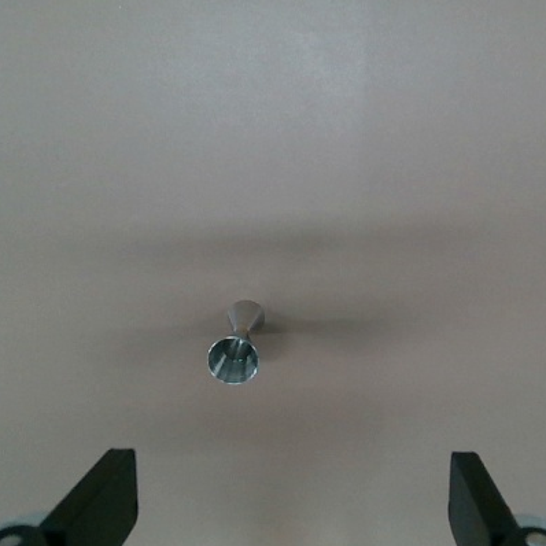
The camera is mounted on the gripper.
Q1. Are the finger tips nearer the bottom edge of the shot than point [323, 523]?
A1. no

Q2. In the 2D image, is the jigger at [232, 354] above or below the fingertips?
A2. above

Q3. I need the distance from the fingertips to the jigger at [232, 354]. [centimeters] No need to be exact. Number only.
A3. 34

